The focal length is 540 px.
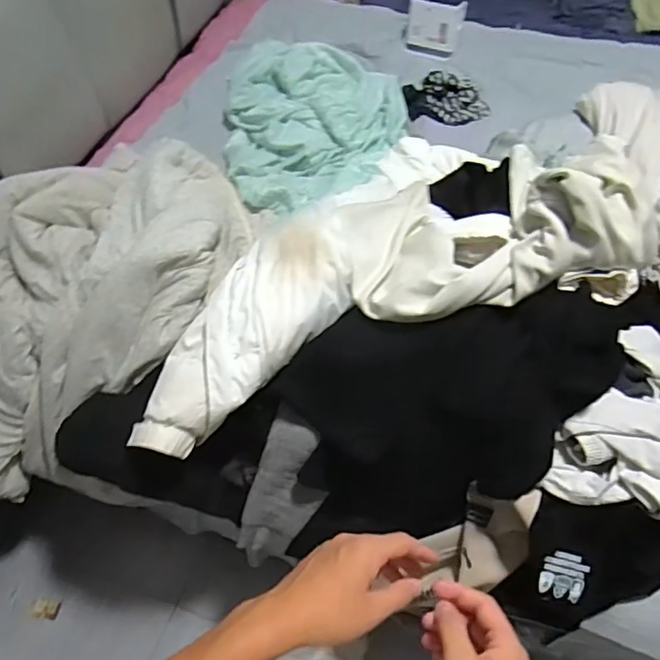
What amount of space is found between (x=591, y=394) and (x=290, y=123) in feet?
3.838

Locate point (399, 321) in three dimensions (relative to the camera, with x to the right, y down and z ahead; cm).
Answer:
(11.4, -1.4, 89.5)

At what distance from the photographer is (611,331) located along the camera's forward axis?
2.590 feet

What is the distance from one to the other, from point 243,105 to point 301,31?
0.709 m

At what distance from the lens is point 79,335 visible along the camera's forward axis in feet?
3.598

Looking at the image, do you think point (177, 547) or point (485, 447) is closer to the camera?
point (485, 447)

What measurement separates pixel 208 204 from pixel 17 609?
1196mm

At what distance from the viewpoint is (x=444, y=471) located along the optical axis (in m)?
0.914

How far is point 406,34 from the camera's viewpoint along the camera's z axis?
198.8cm

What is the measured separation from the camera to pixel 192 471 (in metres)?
1.053

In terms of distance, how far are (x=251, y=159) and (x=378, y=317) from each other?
902 millimetres

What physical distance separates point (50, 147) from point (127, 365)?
855 millimetres

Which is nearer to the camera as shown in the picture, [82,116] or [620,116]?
[620,116]

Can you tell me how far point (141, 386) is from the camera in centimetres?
110.2

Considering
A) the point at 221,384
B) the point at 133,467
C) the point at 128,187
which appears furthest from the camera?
the point at 128,187

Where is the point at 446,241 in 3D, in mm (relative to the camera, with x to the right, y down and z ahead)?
(205, -156, 962)

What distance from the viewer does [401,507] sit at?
94.8 centimetres

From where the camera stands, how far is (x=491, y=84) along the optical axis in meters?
1.783

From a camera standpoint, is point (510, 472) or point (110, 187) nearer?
point (510, 472)

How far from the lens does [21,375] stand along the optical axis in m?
1.148

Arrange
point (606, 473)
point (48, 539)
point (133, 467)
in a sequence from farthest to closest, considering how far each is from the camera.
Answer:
point (48, 539), point (133, 467), point (606, 473)

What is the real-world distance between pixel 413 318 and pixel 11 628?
1.372 m

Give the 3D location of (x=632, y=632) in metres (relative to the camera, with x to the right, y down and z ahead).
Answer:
(0.513, 0.513, 0.922)
